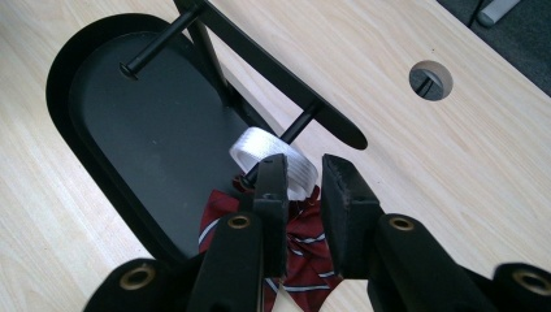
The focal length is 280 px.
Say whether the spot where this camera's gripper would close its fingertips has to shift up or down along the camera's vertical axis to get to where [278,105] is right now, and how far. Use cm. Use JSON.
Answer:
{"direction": "up", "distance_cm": 6.0}

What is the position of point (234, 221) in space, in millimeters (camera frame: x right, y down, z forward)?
(-10, 16, 70)

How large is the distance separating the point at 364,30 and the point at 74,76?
0.325 meters

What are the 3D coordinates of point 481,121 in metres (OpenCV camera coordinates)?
(0.223, -0.037, 0.303)

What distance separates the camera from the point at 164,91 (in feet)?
0.996

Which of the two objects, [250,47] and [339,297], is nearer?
[250,47]

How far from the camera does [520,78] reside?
31.4cm

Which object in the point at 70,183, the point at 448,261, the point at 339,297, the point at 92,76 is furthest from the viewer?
the point at 92,76

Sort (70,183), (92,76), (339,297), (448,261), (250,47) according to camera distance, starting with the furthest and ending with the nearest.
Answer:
(92,76), (70,183), (339,297), (250,47), (448,261)

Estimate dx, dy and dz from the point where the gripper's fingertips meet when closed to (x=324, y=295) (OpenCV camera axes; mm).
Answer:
(36, 120, 143)

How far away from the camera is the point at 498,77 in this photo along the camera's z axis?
1.032ft

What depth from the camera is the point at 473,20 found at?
1.133 meters

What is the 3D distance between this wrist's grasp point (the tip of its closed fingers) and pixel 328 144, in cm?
19.0

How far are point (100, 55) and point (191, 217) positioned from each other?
0.206 metres

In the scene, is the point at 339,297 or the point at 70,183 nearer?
the point at 339,297

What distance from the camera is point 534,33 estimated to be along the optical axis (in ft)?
3.681

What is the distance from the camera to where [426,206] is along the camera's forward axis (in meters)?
0.283

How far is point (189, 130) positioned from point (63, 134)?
11.9 cm

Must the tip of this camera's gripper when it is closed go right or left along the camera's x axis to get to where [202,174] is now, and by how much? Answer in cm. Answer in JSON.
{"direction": "left", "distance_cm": 8.2}

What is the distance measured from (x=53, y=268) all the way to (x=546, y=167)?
503mm

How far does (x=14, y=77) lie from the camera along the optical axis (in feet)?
1.016

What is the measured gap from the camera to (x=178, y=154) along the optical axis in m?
0.289

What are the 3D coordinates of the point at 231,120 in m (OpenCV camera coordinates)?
(-0.045, -0.037, 0.297)

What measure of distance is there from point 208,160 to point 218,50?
0.422 ft

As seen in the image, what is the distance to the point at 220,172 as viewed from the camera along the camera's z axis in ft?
0.938

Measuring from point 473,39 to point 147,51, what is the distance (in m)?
0.364
